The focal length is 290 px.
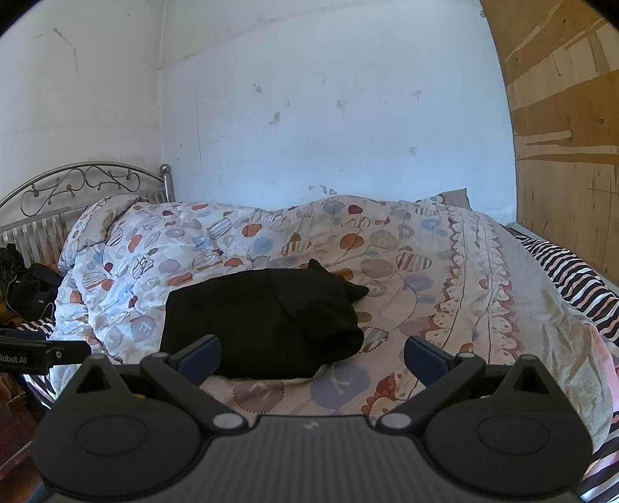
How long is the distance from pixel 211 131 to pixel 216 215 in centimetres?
115.7

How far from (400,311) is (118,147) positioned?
196.4 centimetres

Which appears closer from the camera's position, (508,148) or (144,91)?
(508,148)

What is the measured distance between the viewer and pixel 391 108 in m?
1.362

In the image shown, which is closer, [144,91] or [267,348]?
[267,348]

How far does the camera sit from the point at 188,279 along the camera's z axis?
2.107ft

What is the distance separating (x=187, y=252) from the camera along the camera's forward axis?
0.724 m

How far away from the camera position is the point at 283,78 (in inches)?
57.75

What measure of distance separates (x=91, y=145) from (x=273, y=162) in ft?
3.931

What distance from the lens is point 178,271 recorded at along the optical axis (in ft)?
2.183

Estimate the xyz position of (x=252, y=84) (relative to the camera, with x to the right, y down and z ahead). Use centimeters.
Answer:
(-38.4, -117.5, 152.9)

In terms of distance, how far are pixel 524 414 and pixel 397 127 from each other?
1620 mm

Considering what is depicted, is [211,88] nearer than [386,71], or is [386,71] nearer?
[386,71]

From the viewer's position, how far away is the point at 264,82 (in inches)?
59.30

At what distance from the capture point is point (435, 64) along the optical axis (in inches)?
46.69

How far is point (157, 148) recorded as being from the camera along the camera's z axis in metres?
1.813

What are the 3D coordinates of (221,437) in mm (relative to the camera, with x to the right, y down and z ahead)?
(-19, 35, 50)
